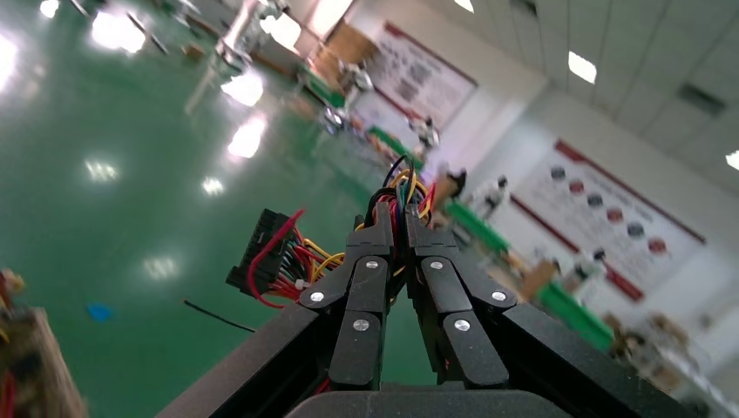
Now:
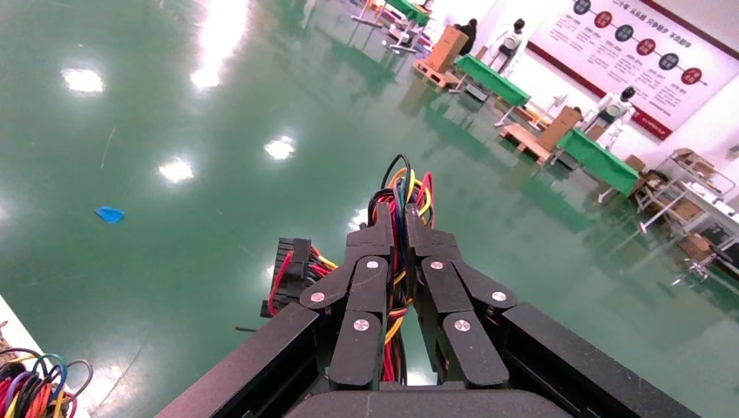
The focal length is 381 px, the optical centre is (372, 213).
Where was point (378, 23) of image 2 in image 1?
[380, 162]
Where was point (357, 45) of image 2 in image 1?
[358, 178]
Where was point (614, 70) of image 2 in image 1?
[589, 231]
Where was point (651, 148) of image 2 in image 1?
[626, 307]
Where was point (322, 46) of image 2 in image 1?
[327, 175]
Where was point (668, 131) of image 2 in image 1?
[641, 294]
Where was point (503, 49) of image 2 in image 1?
[488, 199]
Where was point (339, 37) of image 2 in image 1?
[343, 168]
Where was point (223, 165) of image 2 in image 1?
[214, 275]
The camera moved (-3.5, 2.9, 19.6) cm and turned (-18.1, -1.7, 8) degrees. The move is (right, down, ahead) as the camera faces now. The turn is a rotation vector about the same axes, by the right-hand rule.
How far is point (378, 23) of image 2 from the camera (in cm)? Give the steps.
Match in image 1: (380, 162)
Lens distortion: small
Without the rotation = (380, 162) rotated by (18.1, 1.7, -8) degrees = (376, 28)
Parallax in y = 28 − 23 = 5 px, too small to triangulate
Depth by eye ≈ 751.2 cm
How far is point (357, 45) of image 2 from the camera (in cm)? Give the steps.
Match in image 1: (358, 178)
Lens distortion: small
Without the rotation = (358, 178) rotated by (18.1, 1.7, -8) degrees = (355, 51)
Parallax in y = 51 − 45 = 6 px, too small to triangulate
Depth by eye ≈ 547.6 cm
